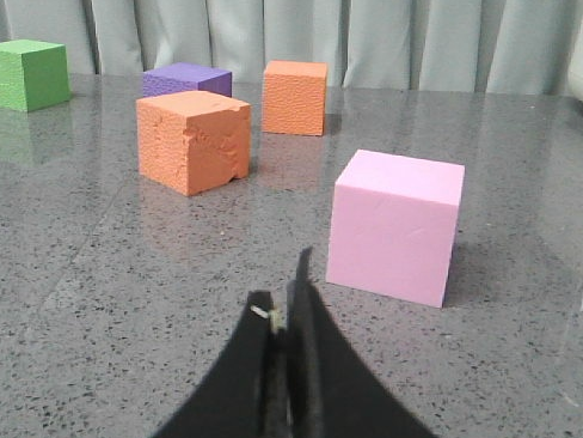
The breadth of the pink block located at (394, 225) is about 0.062 meters.
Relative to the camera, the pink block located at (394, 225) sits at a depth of 0.299 meters.
